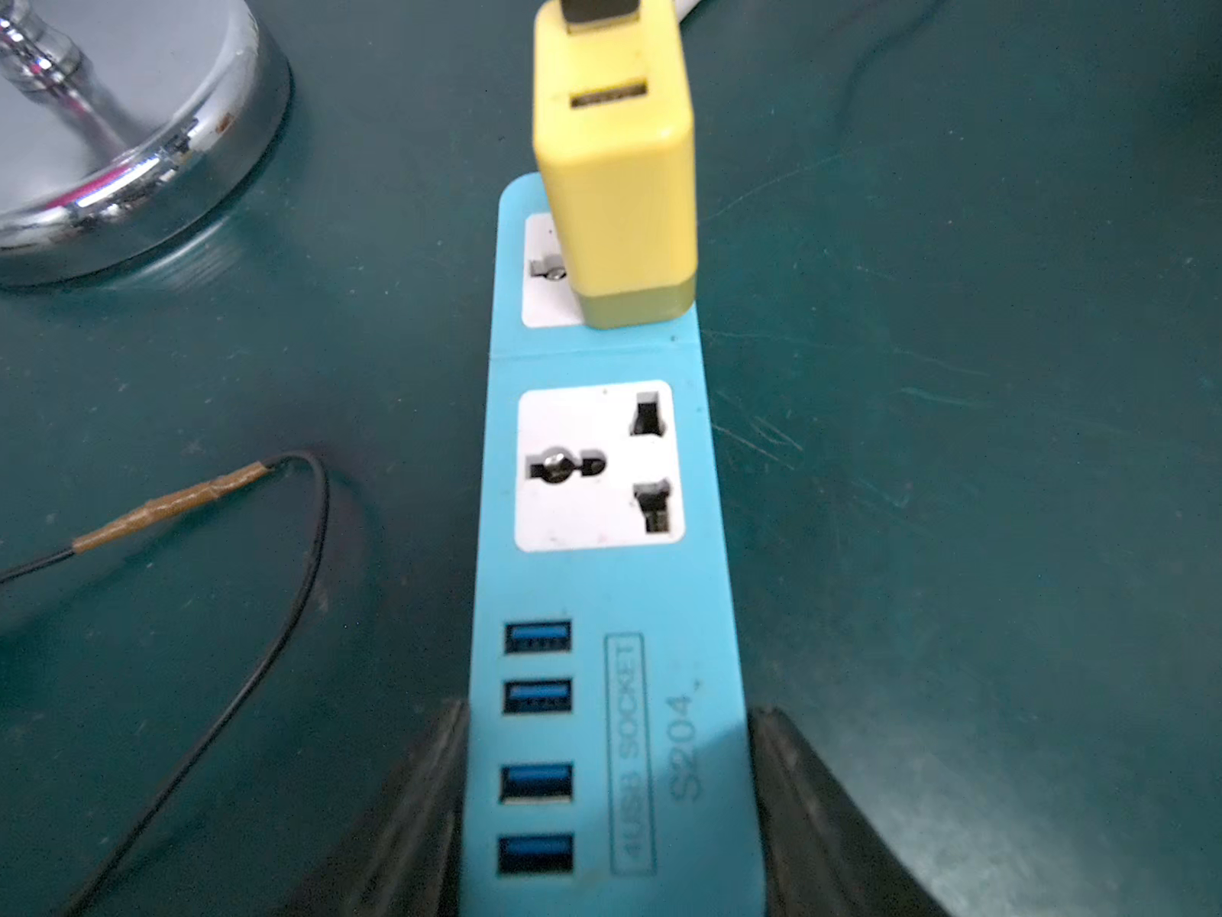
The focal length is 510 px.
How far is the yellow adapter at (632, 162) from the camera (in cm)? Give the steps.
Physical span: about 2.4 cm
Opposite edges: (538, 165), (694, 161)
Apparent span = sqrt((694 - 538)^2 + (165 - 161)^2) = 156 px
Distance from the camera = focal length * physical span / apparent span = 510 * 2.4 / 156 = 7.8 cm
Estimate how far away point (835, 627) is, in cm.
11.6
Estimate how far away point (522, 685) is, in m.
0.084
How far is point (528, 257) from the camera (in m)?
0.117
